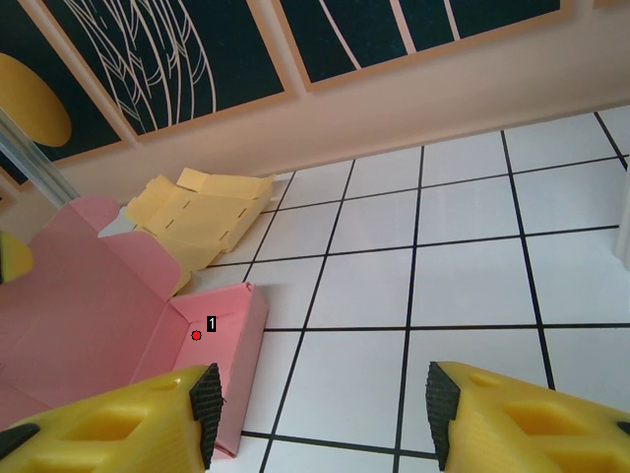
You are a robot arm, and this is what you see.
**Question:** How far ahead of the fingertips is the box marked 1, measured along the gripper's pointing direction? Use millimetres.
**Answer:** Roughly 264 mm.

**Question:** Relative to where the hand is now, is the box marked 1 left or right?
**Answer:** Left, that's it.

